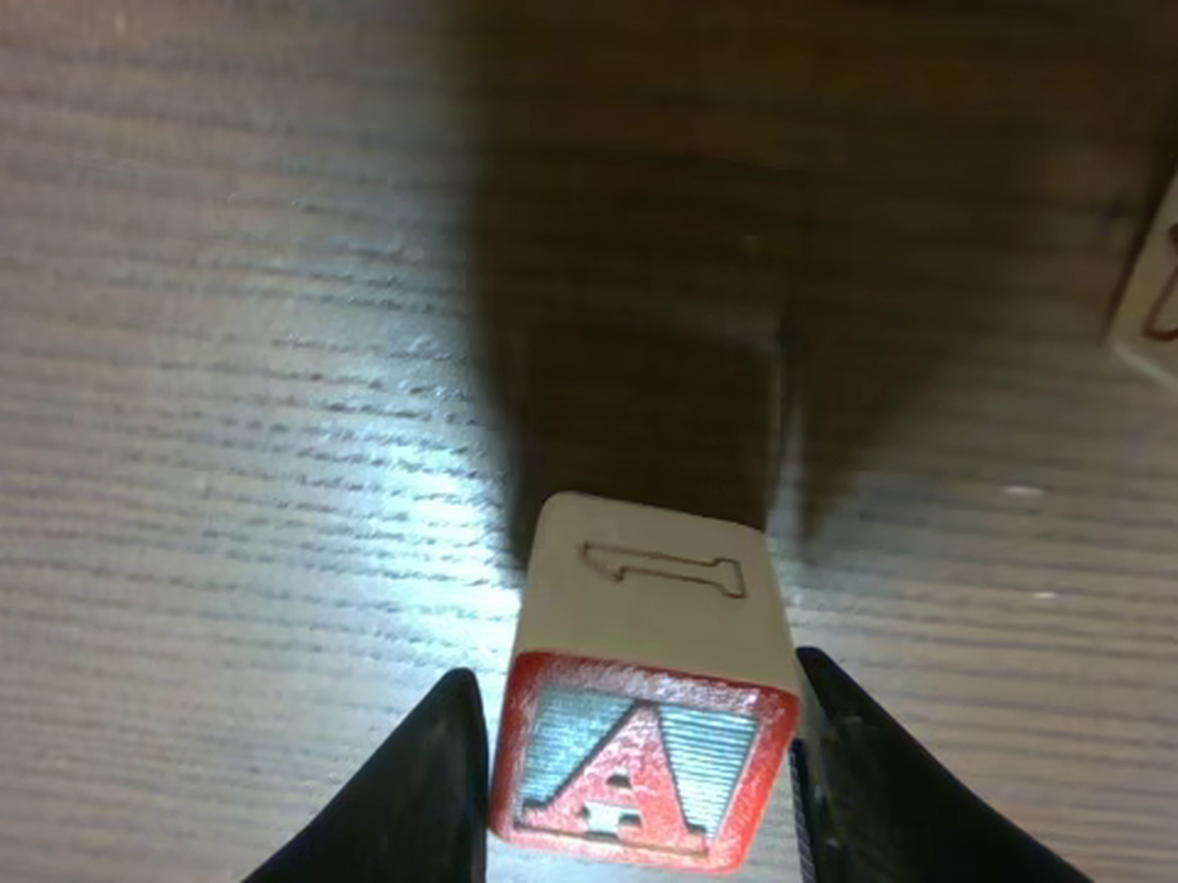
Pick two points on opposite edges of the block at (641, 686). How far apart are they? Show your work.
Physical size ≈ 3.0 cm
Edge pixels: (511, 662), (798, 715)
Apparent size = √((798 − 511)² + (715 − 662)²) = 292 px
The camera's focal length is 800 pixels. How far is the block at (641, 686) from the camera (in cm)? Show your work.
Distance from the camera = focal length × physical size ÷ apparent size = 800 × 3.0 ÷ 292 = 8.2 cm
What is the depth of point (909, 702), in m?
0.117
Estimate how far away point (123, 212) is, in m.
0.090
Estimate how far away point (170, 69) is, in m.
0.083
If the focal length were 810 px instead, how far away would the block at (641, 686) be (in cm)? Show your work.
Distance from the camera = focal length × physical size ÷ apparent size = 810 × 3.0 ÷ 292 = 8.3 cm
